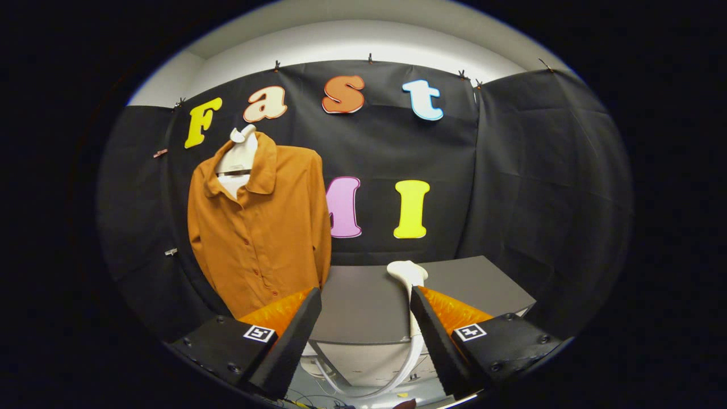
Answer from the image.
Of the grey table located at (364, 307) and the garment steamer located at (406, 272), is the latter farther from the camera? Yes
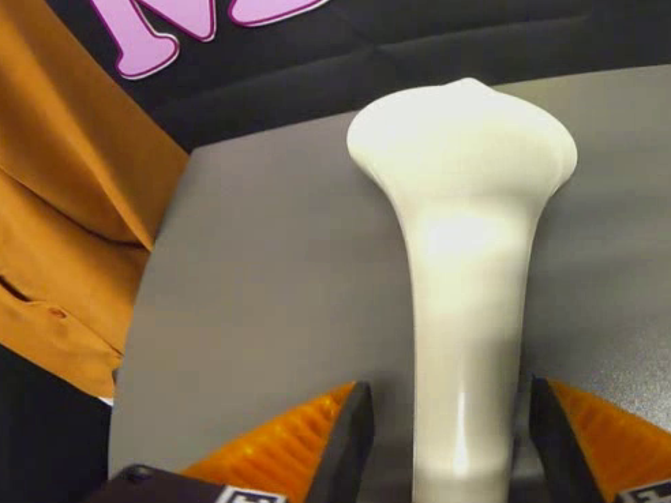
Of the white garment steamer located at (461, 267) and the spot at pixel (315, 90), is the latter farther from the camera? Yes
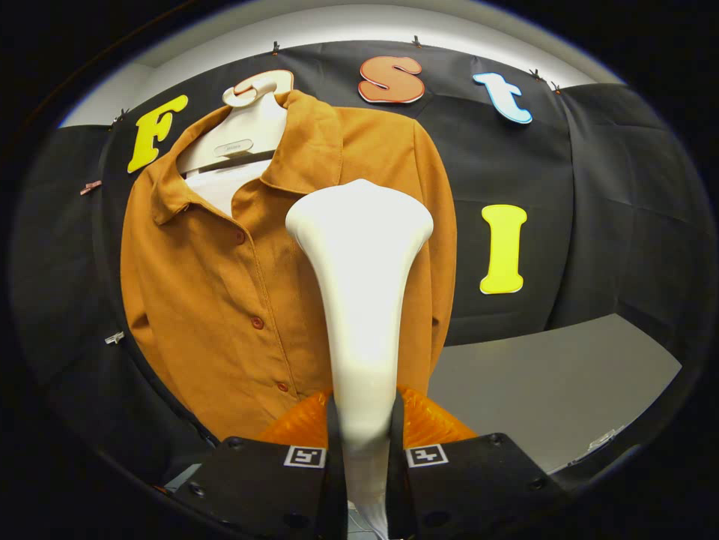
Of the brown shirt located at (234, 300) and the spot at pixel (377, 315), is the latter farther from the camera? No
